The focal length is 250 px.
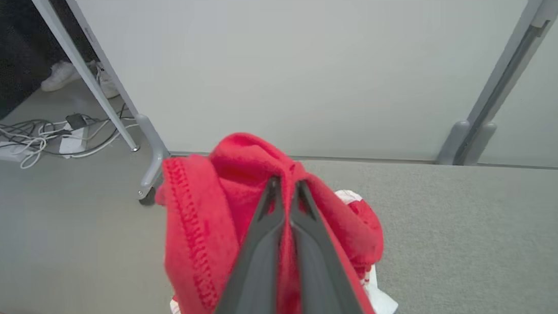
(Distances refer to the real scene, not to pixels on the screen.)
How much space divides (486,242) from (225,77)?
0.632 metres

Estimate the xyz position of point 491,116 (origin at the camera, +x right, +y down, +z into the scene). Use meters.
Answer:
(0.554, -0.107, 0.610)

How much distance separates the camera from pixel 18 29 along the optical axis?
1.272m

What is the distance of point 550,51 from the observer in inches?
19.01

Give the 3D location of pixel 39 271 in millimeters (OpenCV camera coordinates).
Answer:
(-714, 341, 737)

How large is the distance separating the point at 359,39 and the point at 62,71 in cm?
167.6

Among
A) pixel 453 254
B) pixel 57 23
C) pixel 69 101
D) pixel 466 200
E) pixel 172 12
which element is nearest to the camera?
pixel 453 254

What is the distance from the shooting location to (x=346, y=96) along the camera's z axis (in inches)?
25.47

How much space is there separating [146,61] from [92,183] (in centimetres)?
57.8

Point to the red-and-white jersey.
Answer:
(206, 223)

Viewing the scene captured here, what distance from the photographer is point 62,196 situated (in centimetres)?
92.6

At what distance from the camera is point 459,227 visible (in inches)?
12.43

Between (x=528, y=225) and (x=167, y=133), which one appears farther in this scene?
(x=167, y=133)

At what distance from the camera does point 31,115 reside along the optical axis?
1283 mm

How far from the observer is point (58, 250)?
2.552 ft

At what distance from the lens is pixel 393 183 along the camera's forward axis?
0.388 metres

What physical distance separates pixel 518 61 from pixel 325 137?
486 mm
